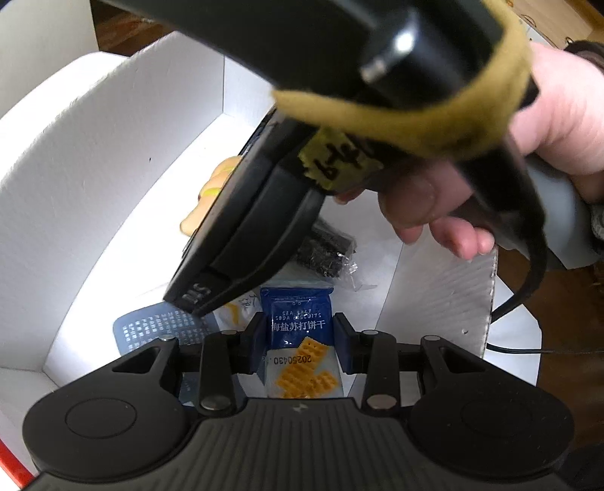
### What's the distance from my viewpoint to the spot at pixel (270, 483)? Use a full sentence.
Looking through the camera, the spot at pixel (270, 483) is about 3.6 cm away.

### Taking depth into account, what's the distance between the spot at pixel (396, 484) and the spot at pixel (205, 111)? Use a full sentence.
distance from the spot at pixel (396, 484) to the spot at pixel (205, 111) is roughly 26.6 cm

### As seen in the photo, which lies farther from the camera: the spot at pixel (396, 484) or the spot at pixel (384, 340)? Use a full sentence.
Of the spot at pixel (396, 484) and the spot at pixel (384, 340), the more distant from the viewpoint is the spot at pixel (384, 340).

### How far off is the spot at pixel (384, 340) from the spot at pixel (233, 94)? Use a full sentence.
The segment joining the spot at pixel (233, 94) and the spot at pixel (384, 340) has a length of 23.0 cm.

